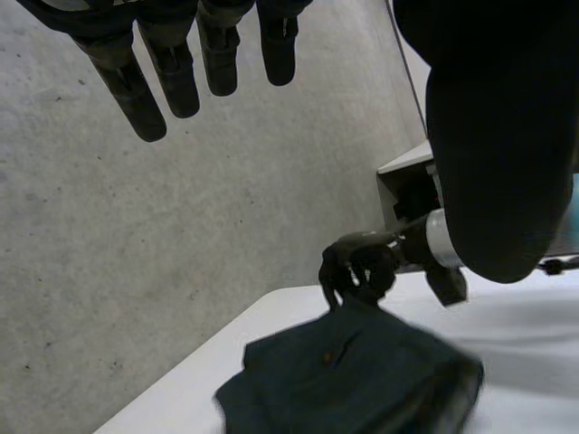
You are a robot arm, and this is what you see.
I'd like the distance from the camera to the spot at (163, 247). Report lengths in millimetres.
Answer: around 778 millimetres
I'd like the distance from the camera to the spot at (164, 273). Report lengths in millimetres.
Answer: around 769 millimetres
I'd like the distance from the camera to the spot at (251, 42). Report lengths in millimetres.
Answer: around 1156 millimetres
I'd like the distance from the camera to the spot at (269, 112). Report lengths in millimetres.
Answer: around 1163 millimetres
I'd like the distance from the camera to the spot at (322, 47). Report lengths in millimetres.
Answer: around 1538 millimetres
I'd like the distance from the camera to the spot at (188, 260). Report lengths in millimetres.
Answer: around 821 millimetres
